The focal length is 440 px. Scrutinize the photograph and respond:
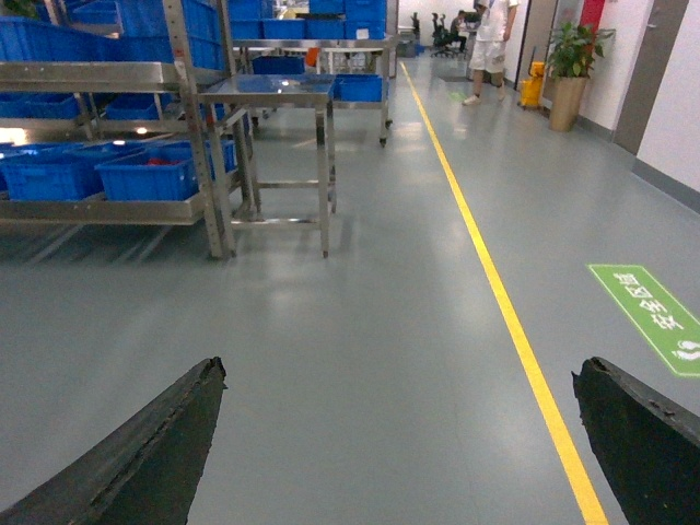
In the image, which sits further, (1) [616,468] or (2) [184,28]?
(2) [184,28]

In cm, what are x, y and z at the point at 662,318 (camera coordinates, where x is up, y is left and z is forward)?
(-18.8, -124.3, 178.4)

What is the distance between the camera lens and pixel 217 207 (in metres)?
2.112

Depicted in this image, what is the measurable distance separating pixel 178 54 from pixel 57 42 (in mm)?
554

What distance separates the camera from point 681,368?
5.033ft

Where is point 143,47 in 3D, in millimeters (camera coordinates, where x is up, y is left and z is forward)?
(1053, 997, 2039)

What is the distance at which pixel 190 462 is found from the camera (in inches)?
3.33

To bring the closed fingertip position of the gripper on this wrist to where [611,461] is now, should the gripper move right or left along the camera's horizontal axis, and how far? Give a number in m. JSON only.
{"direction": "right", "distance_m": 0.043}

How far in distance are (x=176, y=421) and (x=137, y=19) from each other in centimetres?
245.3

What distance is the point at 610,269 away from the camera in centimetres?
212.2

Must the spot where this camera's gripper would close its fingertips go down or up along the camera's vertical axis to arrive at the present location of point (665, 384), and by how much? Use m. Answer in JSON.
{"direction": "down", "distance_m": 0.352}

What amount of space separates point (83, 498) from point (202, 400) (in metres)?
0.028

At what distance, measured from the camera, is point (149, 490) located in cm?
7.1

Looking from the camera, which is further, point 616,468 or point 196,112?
point 196,112

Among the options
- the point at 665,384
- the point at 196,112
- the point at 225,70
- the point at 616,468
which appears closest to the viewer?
the point at 616,468

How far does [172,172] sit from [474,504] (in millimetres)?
1666

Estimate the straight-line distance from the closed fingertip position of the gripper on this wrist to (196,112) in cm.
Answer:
197.9

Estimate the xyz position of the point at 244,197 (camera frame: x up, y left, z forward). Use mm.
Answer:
(461, 691, 2684)

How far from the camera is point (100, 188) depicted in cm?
208.4

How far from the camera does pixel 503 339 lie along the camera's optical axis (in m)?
1.663

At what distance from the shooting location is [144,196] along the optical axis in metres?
1.916

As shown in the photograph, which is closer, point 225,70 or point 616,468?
point 616,468

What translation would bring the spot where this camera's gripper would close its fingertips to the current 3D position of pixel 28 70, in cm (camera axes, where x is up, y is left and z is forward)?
(78.0, 123.5, 153.6)

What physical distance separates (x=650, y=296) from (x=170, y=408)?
2266mm

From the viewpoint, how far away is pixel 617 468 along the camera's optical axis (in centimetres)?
8.8

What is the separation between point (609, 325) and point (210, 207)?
5.882 ft

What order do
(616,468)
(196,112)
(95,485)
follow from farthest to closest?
(196,112)
(616,468)
(95,485)
